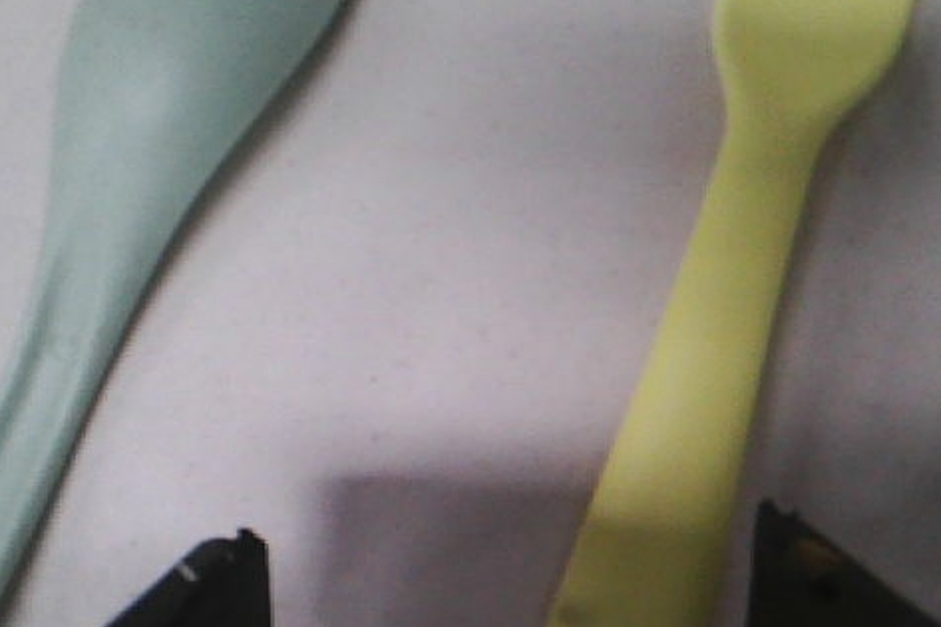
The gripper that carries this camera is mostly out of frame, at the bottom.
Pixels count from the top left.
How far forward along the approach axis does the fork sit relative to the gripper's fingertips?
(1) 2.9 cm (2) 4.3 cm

(2)

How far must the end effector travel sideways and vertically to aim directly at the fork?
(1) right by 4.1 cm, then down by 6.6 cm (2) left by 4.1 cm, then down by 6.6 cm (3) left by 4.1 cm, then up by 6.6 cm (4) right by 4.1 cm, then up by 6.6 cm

(4)

